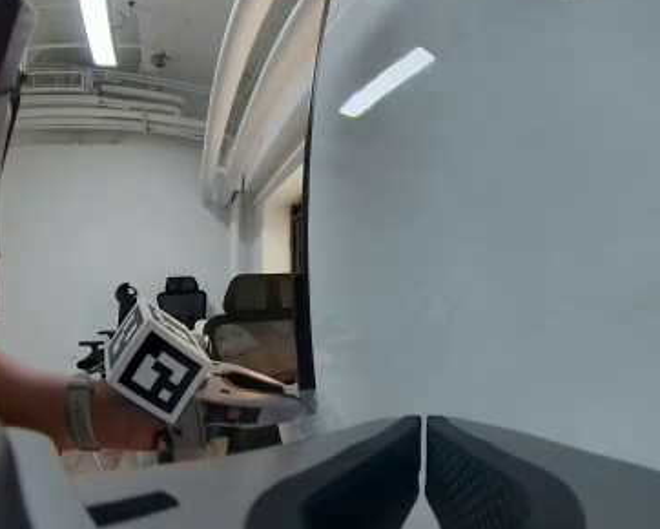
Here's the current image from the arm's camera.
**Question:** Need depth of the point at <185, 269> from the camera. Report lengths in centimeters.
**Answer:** ~313.4 centimeters

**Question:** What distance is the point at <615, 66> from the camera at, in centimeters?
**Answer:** ~7.2 centimeters

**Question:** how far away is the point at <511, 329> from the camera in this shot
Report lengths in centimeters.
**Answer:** ~13.0 centimeters

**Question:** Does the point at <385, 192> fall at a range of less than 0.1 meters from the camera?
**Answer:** No

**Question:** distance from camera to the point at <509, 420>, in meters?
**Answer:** ~0.126 meters

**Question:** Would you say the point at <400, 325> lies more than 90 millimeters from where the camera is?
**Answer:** Yes

